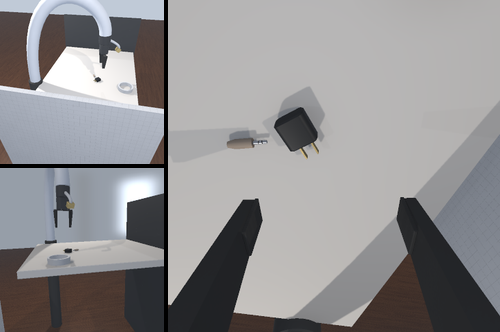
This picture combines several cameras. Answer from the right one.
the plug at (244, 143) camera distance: 0.23m.
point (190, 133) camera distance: 0.23m.
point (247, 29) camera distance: 0.19m.
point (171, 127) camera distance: 0.23m.
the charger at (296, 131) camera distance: 0.22m.
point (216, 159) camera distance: 0.25m.
